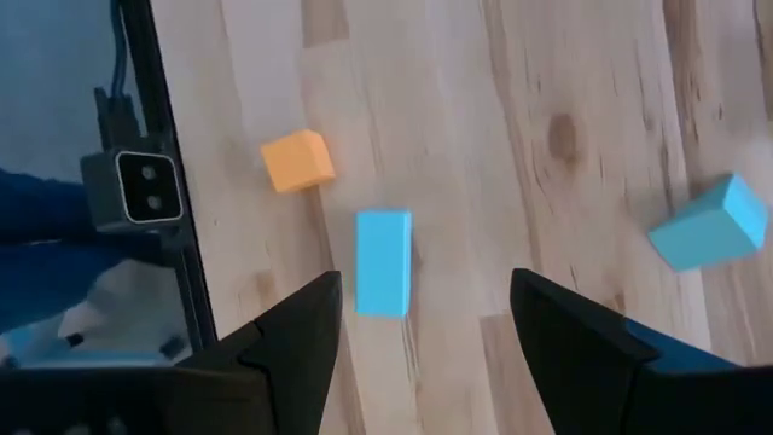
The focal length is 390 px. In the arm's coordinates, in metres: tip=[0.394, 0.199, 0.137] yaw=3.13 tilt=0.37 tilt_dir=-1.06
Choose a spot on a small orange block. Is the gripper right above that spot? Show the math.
Small orange block: at (296, 156)
Where the gripper would land: (454, 238)
Gap right in the picture ≈ -0.090 m
Gap up in the picture ≈ 0.050 m
Picture right, in the arm's axes = (cos(yaw), sin(yaw)) = (cos(3.13), sin(3.13)) = (-1.000, 0.012)
Picture up, in the arm's axes = (-sin(yaw), cos(yaw)) = (-0.012, -1.000)
Move = gap right · picture right + gap up · picture up = -0.090 · (-1.000, 0.012) + 0.050 · (-0.012, -1.000) = (0.089, -0.051) m
Target = tip + move = (0.394, 0.199) + (0.089, -0.051) = (0.483, 0.148) m
Length of the move = √(0.089² + (-0.051)²) = 0.103 m
Lined up (within 0.02 m)? 0.103 ≥ 0.02, so no
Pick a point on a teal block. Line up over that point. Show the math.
Teal block: at (713, 233)
Where the gripper would land: (454, 238)
Gap right in the picture ≈ 0.139 m
Gap up in the picture ≈ 0.007 m
Picture right, in the arm's axes = (cos(yaw), sin(yaw)) = (cos(3.13), sin(3.13)) = (-1.000, 0.012)
Picture up, in the arm's axes = (-sin(yaw), cos(yaw)) = (-0.012, -1.000)
Move = gap right · picture right + gap up · picture up = 0.139 · (-1.000, 0.012) + 0.007 · (-0.012, -1.000) = (-0.139, -0.005) m
Target = tip + move = (0.394, 0.199) + (-0.139, -0.005) = (0.255, 0.194) m
Length of the move = √((-0.139)² + (-0.005)²) = 0.139 m
Lined up already (within 0.02 m)? 0.139 ≥ 0.02, so no
